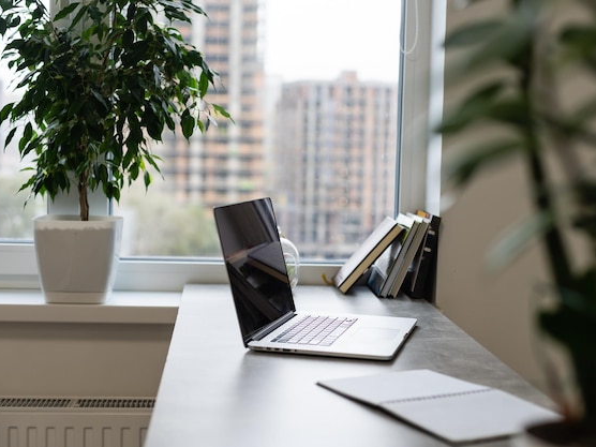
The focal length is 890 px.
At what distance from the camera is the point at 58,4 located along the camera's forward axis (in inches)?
102

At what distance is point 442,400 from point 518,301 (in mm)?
1208

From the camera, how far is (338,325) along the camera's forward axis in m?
1.92

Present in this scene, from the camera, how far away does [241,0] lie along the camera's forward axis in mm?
2683

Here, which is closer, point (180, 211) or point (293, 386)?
point (293, 386)

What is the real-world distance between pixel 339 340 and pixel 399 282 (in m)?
0.68

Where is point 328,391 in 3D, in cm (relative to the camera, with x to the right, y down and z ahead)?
(5, 27, 142)

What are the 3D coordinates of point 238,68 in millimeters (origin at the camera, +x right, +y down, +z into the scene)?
(-179, -468, 2695)

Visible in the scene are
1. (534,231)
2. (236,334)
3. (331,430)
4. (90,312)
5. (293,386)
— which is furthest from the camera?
(90,312)

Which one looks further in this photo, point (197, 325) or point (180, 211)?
point (180, 211)

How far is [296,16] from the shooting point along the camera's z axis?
106 inches

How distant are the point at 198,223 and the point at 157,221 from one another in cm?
12

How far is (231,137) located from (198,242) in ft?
1.09

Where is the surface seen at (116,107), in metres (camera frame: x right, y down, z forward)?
(-0.47, -0.30, 2.32)

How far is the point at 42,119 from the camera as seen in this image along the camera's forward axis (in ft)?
7.46

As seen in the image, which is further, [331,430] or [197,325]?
[197,325]

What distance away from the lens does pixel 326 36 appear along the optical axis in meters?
2.70

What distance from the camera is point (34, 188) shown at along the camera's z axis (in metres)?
2.33

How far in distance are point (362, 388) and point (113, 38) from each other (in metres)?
1.32

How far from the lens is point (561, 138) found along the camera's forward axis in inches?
23.3

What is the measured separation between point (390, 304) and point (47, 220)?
932 millimetres

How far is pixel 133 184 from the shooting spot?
267 centimetres

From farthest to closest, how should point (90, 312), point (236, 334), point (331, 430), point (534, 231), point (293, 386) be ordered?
1. point (90, 312)
2. point (236, 334)
3. point (293, 386)
4. point (331, 430)
5. point (534, 231)
